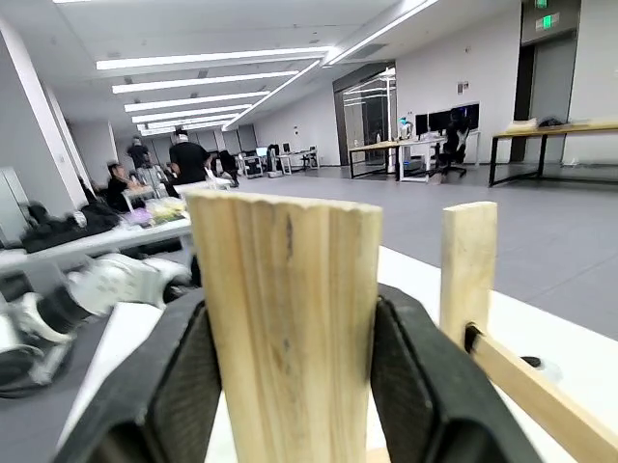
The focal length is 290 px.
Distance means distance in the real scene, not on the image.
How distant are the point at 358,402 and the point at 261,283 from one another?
45mm

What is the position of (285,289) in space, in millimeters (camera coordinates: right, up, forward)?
(-4, -8, 69)

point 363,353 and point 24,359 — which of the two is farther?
point 24,359

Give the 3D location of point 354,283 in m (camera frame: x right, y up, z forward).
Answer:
(0.012, -0.006, 0.070)

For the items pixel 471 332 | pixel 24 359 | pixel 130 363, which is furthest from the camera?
pixel 24 359

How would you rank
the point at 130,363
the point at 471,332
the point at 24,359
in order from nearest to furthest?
the point at 130,363, the point at 471,332, the point at 24,359

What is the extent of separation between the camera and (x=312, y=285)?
2.70 inches

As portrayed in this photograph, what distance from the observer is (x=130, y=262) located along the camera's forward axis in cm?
38.7

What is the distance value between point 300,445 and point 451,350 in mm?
51

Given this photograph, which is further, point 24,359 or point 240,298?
point 24,359

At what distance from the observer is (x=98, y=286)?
1.201 feet

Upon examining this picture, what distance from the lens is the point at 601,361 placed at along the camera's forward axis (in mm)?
326

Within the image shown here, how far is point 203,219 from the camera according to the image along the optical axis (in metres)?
0.066

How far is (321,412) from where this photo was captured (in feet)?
0.263

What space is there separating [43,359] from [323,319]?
0.462 metres

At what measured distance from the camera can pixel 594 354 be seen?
337 mm

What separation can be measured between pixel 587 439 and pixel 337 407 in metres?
0.180

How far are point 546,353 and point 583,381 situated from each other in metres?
0.049

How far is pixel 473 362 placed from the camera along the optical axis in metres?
0.061

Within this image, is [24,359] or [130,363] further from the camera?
[24,359]

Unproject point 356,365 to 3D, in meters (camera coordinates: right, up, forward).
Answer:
(0.014, -0.028, 0.077)

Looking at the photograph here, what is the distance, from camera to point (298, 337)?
73 millimetres

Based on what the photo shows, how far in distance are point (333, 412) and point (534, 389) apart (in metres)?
0.186
